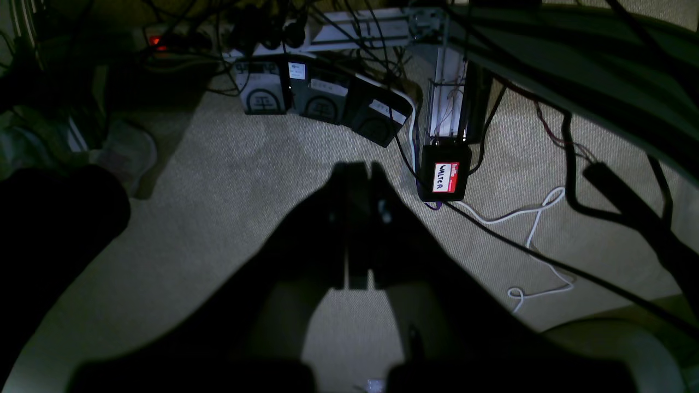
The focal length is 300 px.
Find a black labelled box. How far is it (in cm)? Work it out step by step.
Location: (444, 177)
Edge pixels: (443, 200), (445, 143)
Size in pixels = sqrt((445 - 443)^2 + (200 - 143)^2) = 57 px
True size ≈ 12.4 cm
Distance = focal length * true size / size in pixels = 300 * 12.4 / 57 = 65.3 cm
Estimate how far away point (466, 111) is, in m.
0.565
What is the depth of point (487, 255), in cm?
87.4
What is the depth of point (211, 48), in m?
0.550
